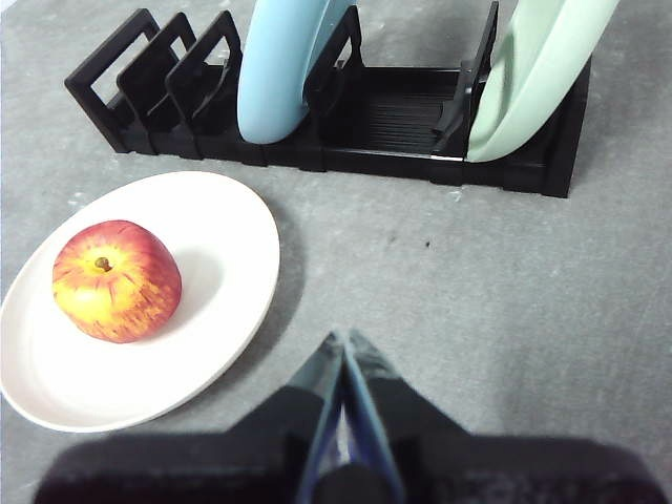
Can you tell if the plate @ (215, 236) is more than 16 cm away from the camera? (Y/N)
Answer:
Y
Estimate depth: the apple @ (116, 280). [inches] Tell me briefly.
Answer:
The depth of the apple @ (116, 280) is 10.6 in.
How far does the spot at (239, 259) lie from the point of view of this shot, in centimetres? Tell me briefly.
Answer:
The depth of the spot at (239, 259) is 33.7 cm.
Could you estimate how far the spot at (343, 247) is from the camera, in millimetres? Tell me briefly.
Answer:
Along the camera's viewing axis, the spot at (343, 247) is 331 mm out.
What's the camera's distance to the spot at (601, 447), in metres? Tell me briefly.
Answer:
The spot at (601, 447) sits 0.057 m from the camera.
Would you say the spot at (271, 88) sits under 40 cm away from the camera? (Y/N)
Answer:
Y
